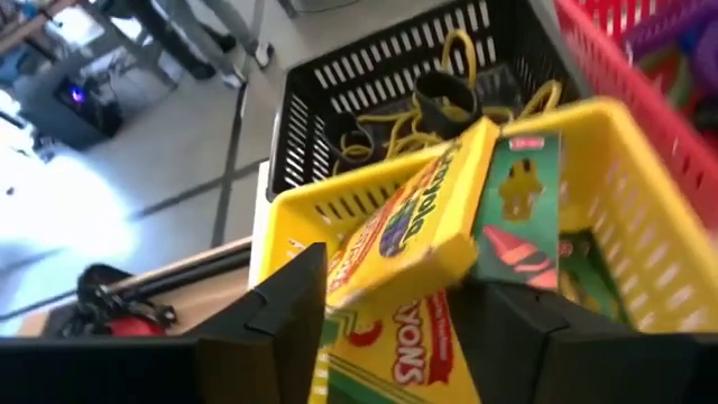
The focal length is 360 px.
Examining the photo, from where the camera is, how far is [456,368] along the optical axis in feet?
0.453

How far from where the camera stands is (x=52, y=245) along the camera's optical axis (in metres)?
2.433

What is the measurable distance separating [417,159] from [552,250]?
8.6 cm

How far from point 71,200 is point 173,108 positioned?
100.5 centimetres

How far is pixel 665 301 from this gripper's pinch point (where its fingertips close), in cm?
8.8

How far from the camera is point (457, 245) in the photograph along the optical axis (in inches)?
3.12

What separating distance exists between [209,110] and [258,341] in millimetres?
2663

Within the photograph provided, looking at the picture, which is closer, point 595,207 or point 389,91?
point 595,207

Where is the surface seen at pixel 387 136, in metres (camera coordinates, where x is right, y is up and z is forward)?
(0.021, 0.043, 0.248)

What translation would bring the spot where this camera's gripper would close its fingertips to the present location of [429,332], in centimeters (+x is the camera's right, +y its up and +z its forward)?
(1.9, -3.6, 4.0)

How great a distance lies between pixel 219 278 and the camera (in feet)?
1.461

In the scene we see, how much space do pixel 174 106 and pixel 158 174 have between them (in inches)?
27.81

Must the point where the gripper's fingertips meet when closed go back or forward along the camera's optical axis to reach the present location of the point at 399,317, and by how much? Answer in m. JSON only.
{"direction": "forward", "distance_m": 0.048}

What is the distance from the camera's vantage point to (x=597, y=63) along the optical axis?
15.1 centimetres

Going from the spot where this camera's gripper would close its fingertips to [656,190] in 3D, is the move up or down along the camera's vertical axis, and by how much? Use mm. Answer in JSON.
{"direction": "up", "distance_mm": 22}

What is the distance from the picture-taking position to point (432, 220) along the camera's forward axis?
3.60 inches

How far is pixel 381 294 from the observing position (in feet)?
0.307

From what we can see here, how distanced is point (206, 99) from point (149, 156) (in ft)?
1.820

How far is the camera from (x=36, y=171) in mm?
3246

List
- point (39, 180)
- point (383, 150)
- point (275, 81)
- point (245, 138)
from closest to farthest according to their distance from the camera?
1. point (383, 150)
2. point (245, 138)
3. point (275, 81)
4. point (39, 180)

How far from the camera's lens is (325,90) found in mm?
255

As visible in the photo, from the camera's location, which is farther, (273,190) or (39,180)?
(39,180)

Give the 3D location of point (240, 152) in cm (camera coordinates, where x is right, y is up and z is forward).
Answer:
(-64.5, 26.6, 202.7)

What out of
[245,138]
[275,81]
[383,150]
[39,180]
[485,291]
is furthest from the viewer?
[39,180]

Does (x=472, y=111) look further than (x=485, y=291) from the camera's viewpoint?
Yes

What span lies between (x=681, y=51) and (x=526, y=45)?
0.067m

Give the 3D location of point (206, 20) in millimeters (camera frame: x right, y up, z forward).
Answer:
(-1119, 1338, 2711)
